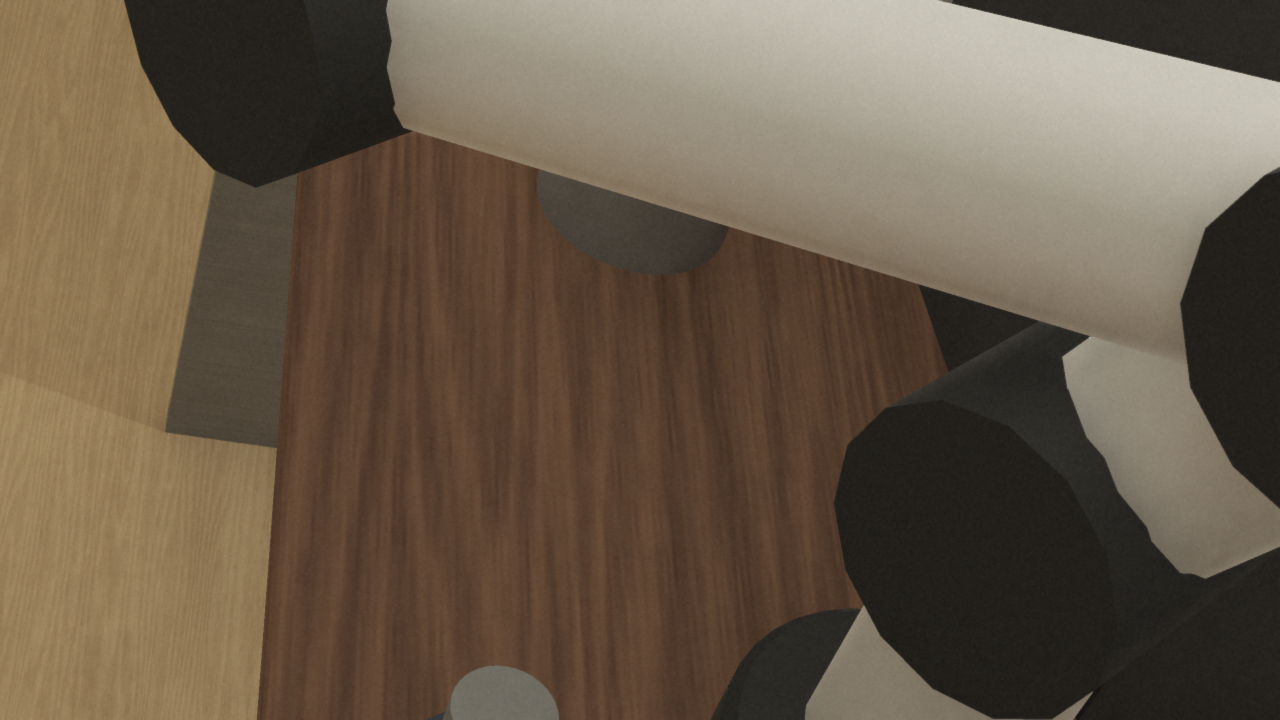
> distance camera point (x=80, y=553)
Its depth is about 158.0 centimeters.
> For this image, is the camera closer to point (x=201, y=392) or not, when compared with point (x=645, y=152)?
no
> How far into the scene is point (x=901, y=677), counting from the camera?
Somewhere near 66.2 centimeters.
> Order point (x=137, y=145) and point (x=577, y=215) by distance to the camera: which is closest?
Point (x=577, y=215).
> Estimate the distance between the camera and point (x=871, y=162).
55.6 centimeters from the camera.
> Not the pixel distance, the real one: how far is point (x=80, y=553) from point (x=577, y=215)?
80.2 centimeters
